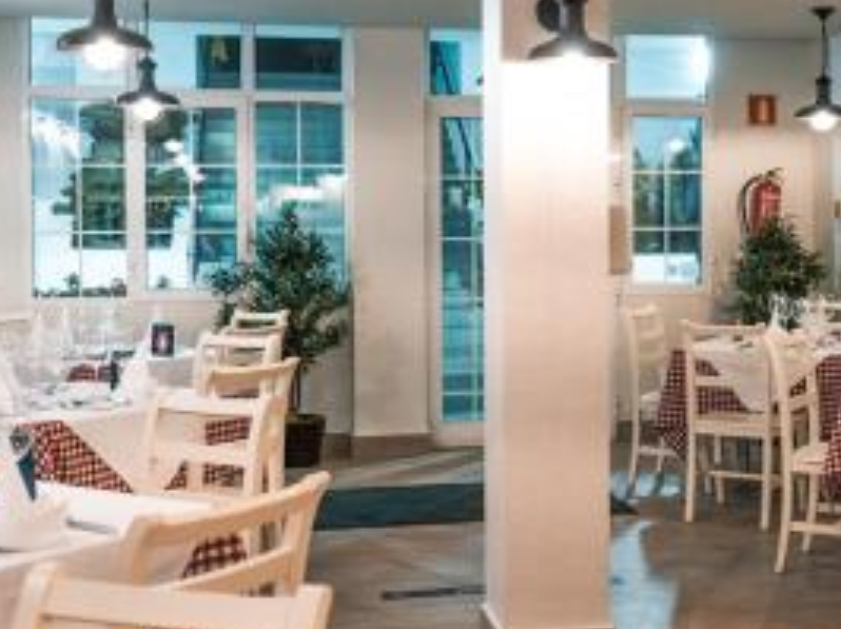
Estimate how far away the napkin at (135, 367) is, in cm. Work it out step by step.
Edge pixels: (145, 338), (131, 404)
Real size ≈ 23.6 cm
Size in the image = sqrt((145 - 131)^2 + (404 - 338)^2) = 67 px
Focal length ≈ 1430 px
Distance = focal length * real size / size in the image = 1430 * 23.6 / 67 = 503.7 cm
